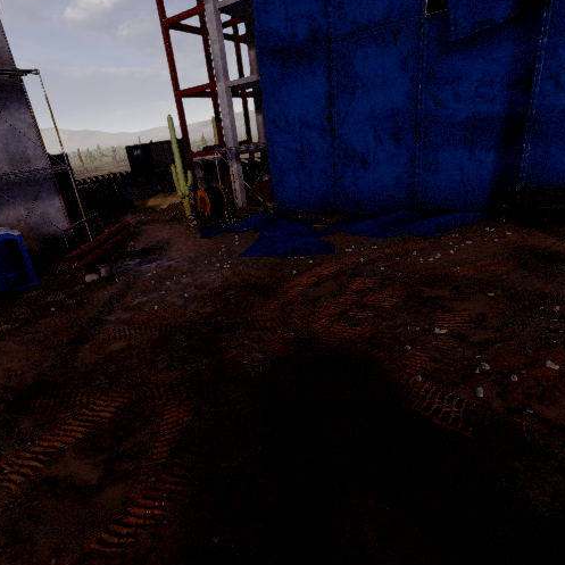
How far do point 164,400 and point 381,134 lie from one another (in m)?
15.8

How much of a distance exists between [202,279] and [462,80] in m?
13.2

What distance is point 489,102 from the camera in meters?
15.4

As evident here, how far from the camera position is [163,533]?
181 inches

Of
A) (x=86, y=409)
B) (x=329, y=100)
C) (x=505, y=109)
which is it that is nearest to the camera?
(x=86, y=409)

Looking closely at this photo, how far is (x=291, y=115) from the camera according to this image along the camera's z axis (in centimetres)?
1944

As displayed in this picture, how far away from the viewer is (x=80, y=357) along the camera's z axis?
29.7ft

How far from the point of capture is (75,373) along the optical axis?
838 centimetres

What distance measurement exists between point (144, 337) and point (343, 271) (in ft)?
22.1

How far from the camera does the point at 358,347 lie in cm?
818

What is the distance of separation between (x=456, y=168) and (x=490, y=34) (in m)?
4.90

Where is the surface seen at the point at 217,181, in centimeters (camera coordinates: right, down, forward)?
(-615, -943, 3387)

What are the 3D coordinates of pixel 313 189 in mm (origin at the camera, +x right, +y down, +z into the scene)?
(1629, -5144, 20425)

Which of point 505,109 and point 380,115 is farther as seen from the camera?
point 380,115

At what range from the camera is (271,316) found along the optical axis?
992cm

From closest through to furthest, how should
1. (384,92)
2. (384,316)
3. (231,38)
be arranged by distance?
(384,316) < (384,92) < (231,38)

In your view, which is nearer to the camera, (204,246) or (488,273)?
(488,273)

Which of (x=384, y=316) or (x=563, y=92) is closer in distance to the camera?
(x=384, y=316)

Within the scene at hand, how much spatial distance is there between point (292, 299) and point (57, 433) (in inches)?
267

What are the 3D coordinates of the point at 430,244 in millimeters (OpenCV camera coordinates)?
(5417, -1375, 13900)

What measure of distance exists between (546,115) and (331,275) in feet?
35.1

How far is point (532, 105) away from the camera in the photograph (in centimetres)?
1482

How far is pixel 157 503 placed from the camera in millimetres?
4997
